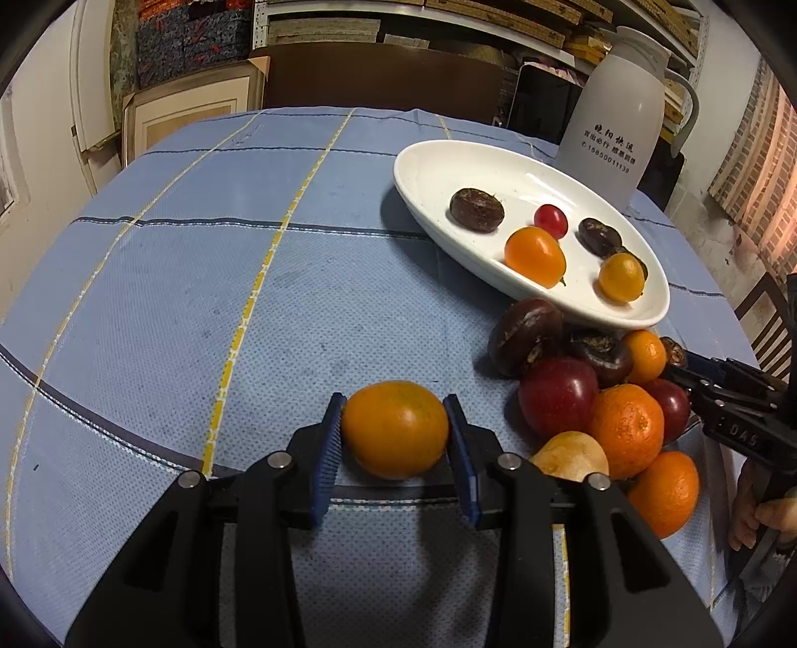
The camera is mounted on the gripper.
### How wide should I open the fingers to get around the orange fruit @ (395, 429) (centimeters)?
4 centimeters.

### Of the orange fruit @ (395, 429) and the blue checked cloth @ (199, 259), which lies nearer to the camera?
The orange fruit.

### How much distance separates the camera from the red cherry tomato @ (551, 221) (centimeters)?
21 centimeters.

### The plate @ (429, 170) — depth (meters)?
0.25 meters.

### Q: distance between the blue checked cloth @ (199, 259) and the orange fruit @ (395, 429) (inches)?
7 inches.

